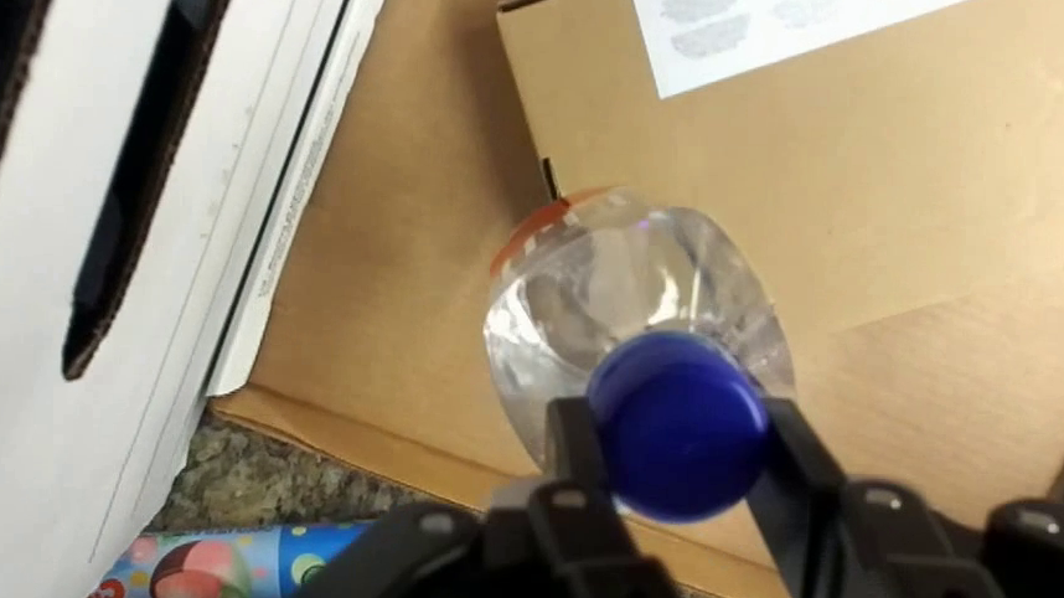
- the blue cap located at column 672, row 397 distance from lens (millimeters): 146
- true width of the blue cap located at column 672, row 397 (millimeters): 27
